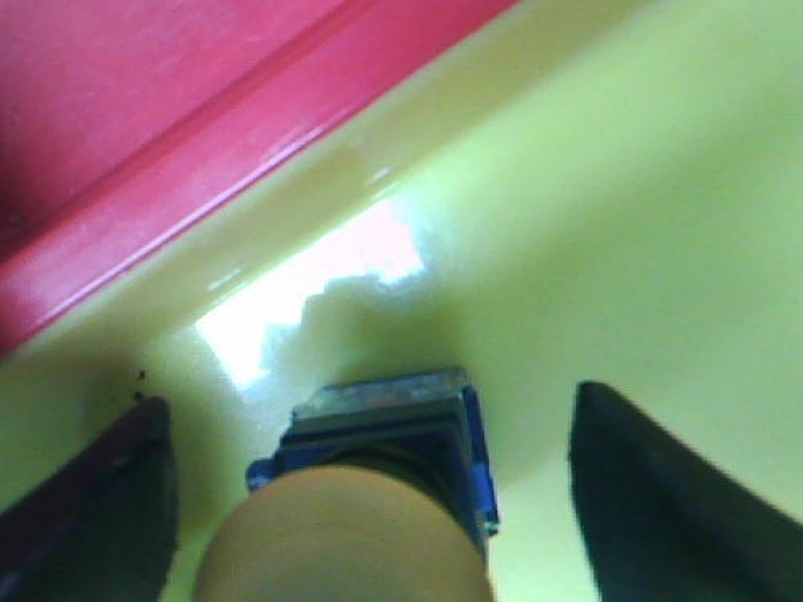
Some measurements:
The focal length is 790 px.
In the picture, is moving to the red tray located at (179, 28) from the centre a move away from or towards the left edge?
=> Towards
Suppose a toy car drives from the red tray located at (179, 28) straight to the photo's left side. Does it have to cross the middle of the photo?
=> No
